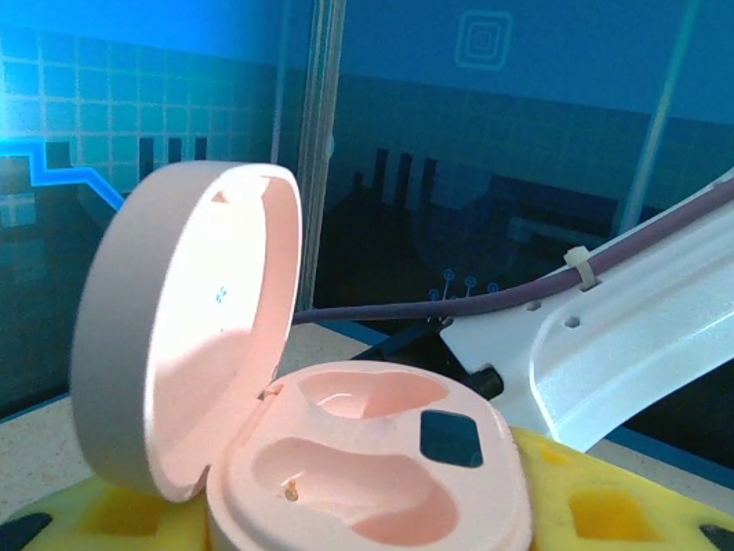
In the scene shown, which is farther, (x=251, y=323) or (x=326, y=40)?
(x=326, y=40)

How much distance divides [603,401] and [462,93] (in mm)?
650

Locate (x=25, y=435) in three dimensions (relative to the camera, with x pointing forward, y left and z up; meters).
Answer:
(0.558, 0.358, -0.167)

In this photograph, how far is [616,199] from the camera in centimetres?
69.2

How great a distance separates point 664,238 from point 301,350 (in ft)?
2.166

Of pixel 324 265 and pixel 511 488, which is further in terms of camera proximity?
pixel 324 265

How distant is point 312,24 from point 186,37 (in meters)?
0.240

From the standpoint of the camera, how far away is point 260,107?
0.796 m

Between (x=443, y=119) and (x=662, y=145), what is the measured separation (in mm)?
294

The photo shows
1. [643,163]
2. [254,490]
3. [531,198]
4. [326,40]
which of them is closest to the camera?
[254,490]

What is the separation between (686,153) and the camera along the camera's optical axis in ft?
2.098

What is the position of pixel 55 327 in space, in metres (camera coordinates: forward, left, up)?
(0.622, 0.364, -0.061)

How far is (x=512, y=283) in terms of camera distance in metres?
0.789

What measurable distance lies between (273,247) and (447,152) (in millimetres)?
733

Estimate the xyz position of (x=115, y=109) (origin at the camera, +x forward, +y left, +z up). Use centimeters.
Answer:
(60.6, 28.9, 19.0)

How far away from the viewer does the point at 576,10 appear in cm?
66.5

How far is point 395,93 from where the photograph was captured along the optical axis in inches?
32.22

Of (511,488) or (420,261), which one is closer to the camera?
(511,488)

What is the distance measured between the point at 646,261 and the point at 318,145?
74.2cm

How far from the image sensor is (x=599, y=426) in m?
0.197

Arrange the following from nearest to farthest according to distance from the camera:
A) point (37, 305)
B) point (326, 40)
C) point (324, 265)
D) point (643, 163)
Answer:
point (37, 305) < point (643, 163) < point (326, 40) < point (324, 265)

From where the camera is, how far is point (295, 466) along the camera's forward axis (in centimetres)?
7.1

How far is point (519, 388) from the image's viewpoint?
0.597 ft
